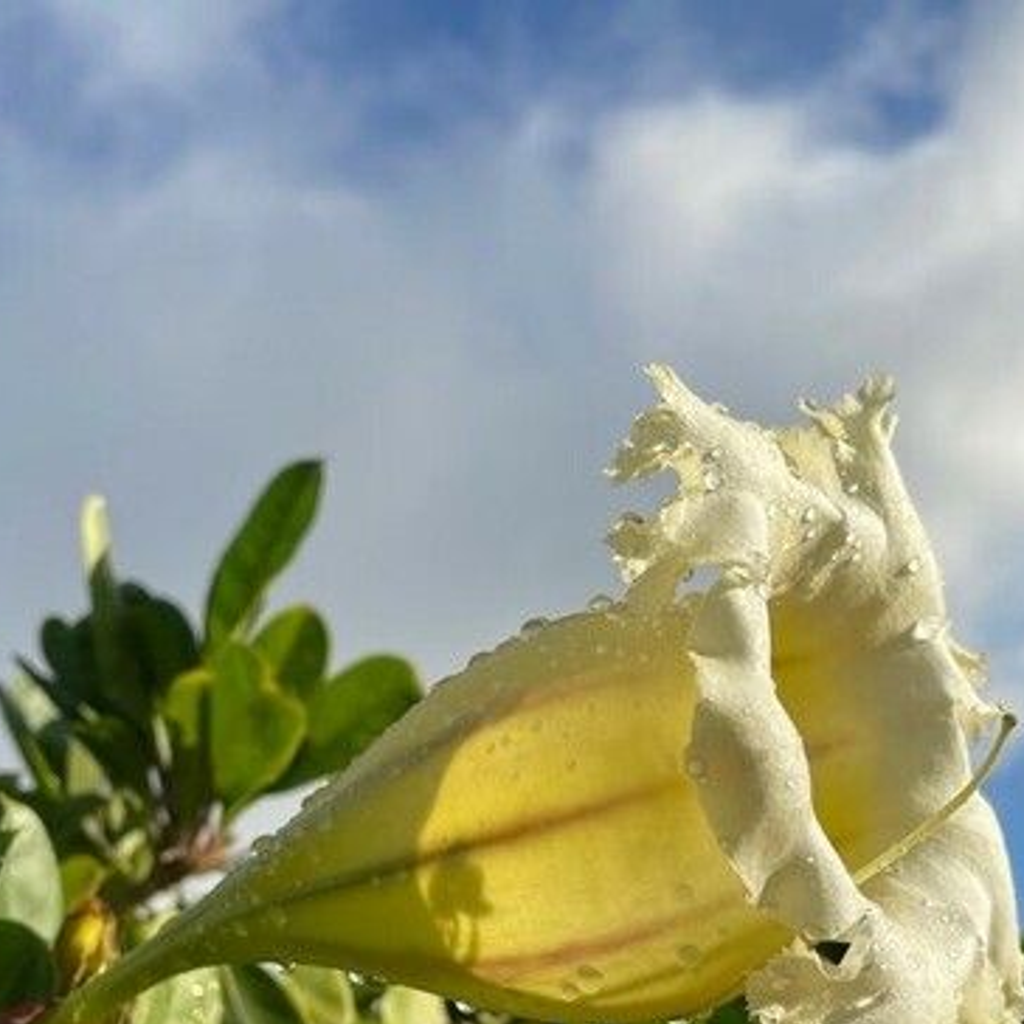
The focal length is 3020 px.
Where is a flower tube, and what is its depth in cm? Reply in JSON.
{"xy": [685, 789], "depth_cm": 51.7}
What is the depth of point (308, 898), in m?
0.529
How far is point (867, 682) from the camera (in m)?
0.562
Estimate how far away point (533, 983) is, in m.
0.526
